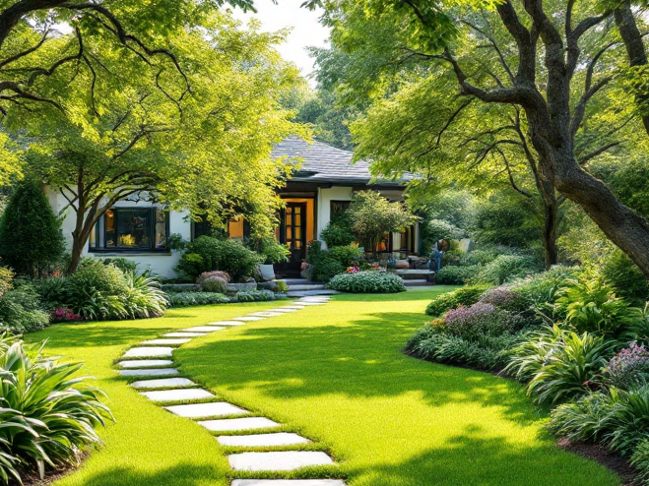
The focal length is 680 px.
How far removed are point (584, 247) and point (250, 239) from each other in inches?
422

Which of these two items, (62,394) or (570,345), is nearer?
(62,394)

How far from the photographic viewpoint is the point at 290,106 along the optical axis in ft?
161

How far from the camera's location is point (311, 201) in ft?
83.0

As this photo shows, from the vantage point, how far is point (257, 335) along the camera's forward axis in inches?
449

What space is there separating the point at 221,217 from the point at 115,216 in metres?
6.04

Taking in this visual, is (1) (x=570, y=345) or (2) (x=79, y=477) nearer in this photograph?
(2) (x=79, y=477)

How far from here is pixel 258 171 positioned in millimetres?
16113

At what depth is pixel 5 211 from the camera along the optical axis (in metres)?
15.5

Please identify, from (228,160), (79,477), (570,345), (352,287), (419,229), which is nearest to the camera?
(79,477)

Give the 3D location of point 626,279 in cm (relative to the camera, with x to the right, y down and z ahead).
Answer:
(414, 50, 954)

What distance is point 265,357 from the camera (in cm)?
921

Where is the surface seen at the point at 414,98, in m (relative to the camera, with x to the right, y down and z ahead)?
(1.72, -2.79, 13.21)

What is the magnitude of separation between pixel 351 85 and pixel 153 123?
4.73 metres

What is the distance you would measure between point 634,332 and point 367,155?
7.71m

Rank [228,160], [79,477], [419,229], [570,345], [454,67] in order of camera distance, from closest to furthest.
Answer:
[79,477]
[570,345]
[454,67]
[228,160]
[419,229]

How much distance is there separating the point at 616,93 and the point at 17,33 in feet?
32.1

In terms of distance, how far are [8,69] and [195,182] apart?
519 centimetres

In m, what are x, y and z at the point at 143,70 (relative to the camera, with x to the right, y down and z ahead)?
(-2.77, -2.64, 10.32)

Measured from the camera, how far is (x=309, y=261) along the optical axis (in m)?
23.6

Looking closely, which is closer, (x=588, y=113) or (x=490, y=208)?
(x=588, y=113)

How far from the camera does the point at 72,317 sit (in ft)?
44.8

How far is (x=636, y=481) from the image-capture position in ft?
14.7
